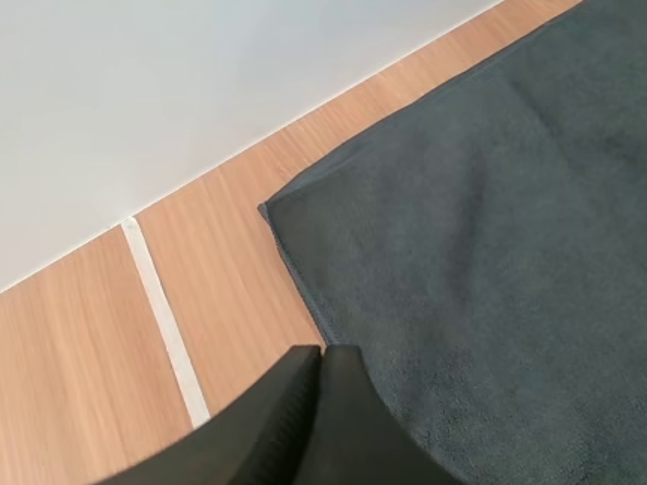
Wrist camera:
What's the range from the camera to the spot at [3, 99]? 303 millimetres
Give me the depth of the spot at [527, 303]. 321 millimetres
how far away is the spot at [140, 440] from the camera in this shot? 366 millimetres
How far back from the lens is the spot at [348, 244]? 368 millimetres
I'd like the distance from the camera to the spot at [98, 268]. 420 millimetres
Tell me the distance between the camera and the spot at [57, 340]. 410 millimetres
